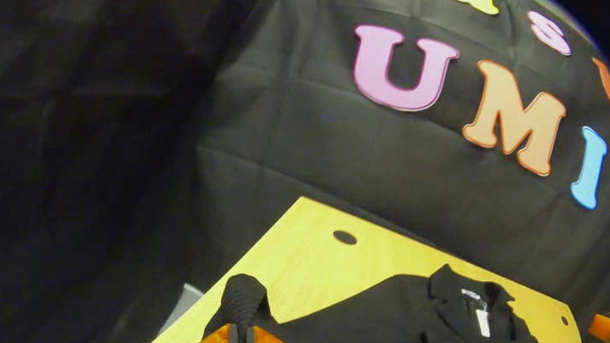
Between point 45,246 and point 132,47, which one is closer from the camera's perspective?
point 45,246

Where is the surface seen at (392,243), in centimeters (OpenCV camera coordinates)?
(20.2, 17.2, 56.5)

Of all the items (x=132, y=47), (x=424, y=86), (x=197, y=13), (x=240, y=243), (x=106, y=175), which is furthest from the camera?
(x=240, y=243)

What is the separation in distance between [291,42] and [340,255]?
73.1cm

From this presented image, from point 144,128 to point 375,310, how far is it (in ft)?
1.883

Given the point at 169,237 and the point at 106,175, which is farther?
the point at 169,237

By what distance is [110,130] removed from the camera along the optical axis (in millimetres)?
388

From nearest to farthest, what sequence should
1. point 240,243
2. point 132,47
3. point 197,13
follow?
point 132,47 < point 197,13 < point 240,243

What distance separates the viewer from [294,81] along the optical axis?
810mm

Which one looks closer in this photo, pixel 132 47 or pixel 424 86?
pixel 132 47

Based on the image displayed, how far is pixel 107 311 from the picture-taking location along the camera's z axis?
44.8cm

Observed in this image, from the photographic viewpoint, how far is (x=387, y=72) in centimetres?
72.8

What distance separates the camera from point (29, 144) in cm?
21.5

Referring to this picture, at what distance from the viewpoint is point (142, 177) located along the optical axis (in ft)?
1.773

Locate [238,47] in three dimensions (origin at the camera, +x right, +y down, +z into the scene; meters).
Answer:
(-0.195, -0.489, 0.805)

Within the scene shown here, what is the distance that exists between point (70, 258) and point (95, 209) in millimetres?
125

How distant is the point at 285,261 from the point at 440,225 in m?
0.569

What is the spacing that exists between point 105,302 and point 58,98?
55.6 centimetres

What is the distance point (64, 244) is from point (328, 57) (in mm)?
869

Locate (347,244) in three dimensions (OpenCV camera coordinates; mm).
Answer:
(85, 155, 494)

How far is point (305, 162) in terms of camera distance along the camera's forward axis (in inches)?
32.94

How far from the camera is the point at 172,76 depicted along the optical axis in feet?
1.714

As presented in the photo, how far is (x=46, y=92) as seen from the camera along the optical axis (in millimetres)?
219
